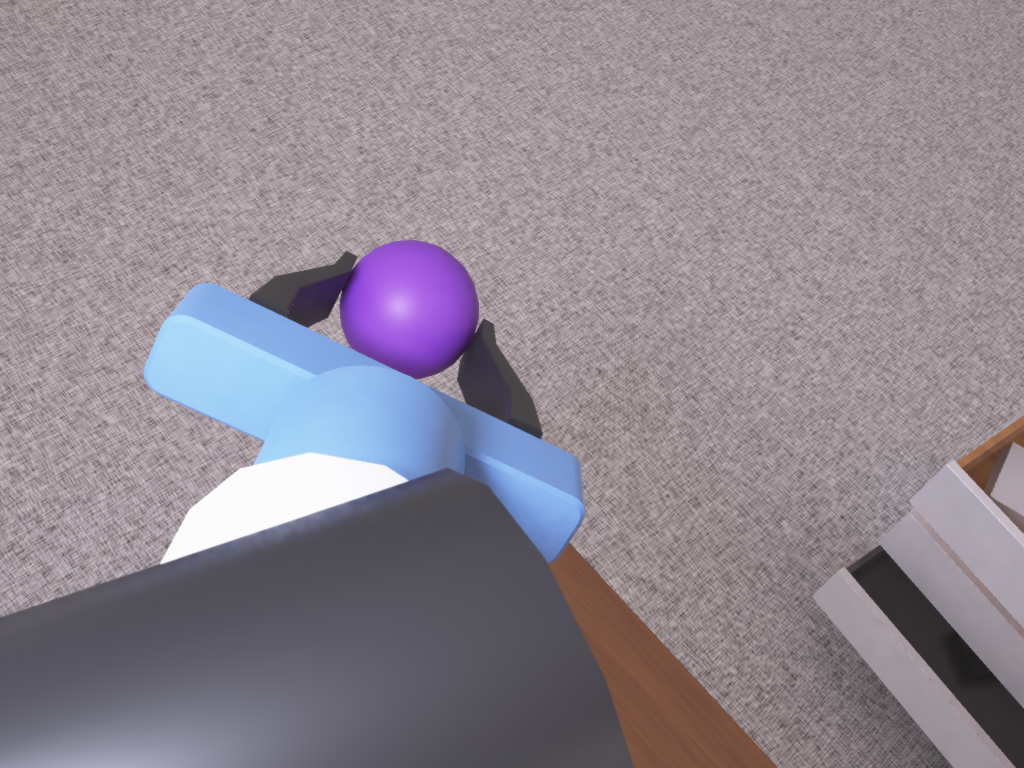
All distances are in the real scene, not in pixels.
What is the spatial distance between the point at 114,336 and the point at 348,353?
1350mm

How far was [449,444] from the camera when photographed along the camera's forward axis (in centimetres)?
30.9

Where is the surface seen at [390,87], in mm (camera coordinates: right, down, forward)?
(-222, -542, 1970)

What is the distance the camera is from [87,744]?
0.160 meters

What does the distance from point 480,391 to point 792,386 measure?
1412 mm

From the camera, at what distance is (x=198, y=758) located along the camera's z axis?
0.161m

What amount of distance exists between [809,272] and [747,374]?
27.1cm

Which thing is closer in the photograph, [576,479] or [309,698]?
[309,698]

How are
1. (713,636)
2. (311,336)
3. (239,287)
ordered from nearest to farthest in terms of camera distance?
(311,336) < (713,636) < (239,287)

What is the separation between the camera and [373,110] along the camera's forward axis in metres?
1.931

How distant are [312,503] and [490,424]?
0.423ft

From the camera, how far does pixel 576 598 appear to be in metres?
0.656

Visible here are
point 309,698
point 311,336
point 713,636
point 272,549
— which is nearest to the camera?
point 309,698

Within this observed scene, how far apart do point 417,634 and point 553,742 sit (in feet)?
0.092

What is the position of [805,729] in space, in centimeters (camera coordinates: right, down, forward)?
(39.0, 45.9, 143.3)

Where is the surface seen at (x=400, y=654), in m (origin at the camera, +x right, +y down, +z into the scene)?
(-0.018, 0.044, 0.175)

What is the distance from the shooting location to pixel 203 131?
183.6cm

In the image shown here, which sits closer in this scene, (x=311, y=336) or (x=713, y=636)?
(x=311, y=336)

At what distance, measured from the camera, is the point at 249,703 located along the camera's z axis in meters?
0.167

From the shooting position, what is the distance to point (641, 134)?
2012mm

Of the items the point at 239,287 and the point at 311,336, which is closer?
the point at 311,336

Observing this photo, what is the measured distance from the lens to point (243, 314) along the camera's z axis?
0.335 meters

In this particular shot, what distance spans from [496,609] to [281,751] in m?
0.041
